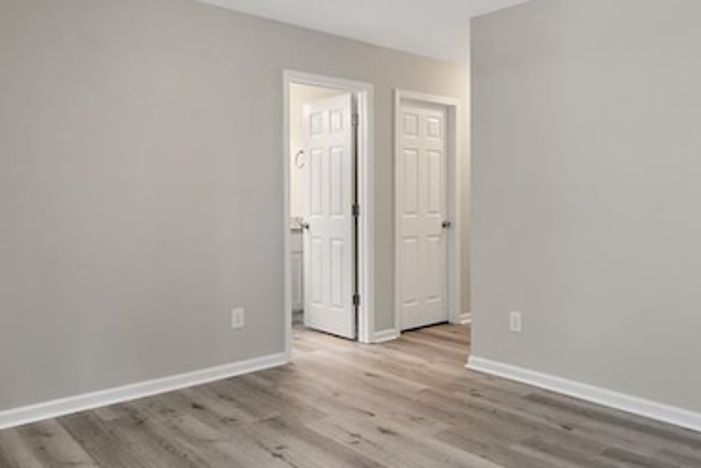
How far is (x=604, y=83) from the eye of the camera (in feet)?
10.3

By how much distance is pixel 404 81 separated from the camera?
4.86 meters

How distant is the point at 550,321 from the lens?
352 centimetres

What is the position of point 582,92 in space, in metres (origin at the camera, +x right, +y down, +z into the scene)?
(1.38, -0.84, 3.27)

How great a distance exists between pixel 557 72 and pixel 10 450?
11.4ft

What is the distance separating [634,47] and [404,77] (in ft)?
7.16

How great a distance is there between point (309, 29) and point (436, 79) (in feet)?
4.47

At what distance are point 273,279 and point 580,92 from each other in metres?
2.39

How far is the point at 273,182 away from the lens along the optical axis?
4170mm

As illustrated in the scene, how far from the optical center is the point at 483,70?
384 cm

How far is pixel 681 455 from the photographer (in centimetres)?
254

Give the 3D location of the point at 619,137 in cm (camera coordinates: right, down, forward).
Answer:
(152, -54, 310)

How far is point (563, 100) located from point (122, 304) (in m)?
2.88

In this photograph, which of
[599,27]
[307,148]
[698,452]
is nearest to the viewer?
[698,452]

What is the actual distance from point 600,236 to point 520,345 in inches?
36.3

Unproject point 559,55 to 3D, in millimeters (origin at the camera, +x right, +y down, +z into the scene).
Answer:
(1280, -1091, 3379)

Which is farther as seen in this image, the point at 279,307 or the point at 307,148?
the point at 307,148

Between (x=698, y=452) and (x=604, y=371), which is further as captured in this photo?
(x=604, y=371)

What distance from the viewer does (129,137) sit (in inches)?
141

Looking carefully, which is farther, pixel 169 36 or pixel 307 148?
pixel 307 148

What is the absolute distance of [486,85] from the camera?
3.82m

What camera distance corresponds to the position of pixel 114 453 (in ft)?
9.43

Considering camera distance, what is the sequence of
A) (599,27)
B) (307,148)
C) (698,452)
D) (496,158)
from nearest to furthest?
(698,452)
(599,27)
(496,158)
(307,148)
